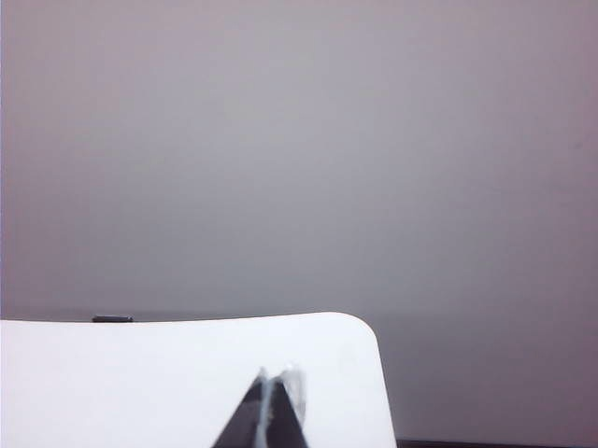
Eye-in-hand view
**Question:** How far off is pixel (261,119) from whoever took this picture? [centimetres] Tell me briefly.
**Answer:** Pixel (261,119) sits about 71.7 centimeters away.

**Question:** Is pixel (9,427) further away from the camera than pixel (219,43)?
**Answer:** no

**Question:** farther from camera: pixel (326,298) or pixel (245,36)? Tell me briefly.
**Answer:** Pixel (326,298) sits farther back.

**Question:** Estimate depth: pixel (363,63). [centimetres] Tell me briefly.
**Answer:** Looks like 67.0 centimeters.

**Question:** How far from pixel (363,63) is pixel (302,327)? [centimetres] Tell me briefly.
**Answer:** Around 42.1 centimeters.

